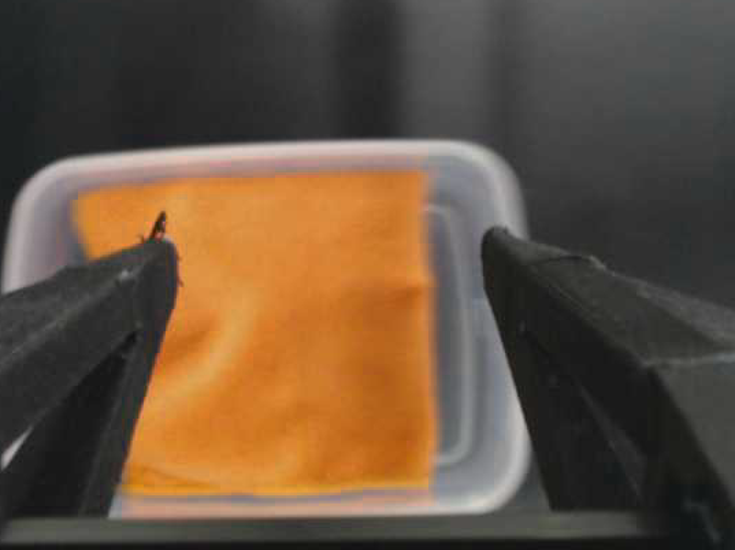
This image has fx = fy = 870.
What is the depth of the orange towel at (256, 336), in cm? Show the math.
True span ≈ 14.2 cm
Opposite edges: (250, 177), (262, 495)
Apparent span = √((262 - 250)² + (495 - 177)²) = 318 px
Depth = focal length · true span / apparent span = 870 · 14.2 / 318 = 38.8 cm
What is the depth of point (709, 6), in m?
0.437
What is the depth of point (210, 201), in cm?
40.4
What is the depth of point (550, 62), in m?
0.431
